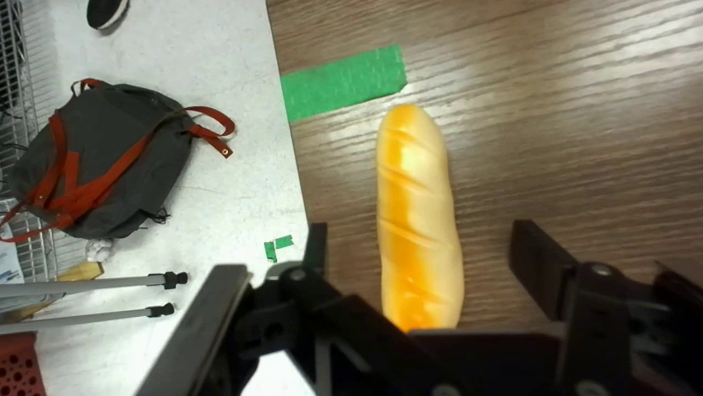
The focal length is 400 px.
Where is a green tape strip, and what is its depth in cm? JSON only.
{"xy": [323, 88], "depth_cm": 19.6}
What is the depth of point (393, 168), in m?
0.167
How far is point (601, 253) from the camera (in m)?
0.169
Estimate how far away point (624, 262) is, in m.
0.166
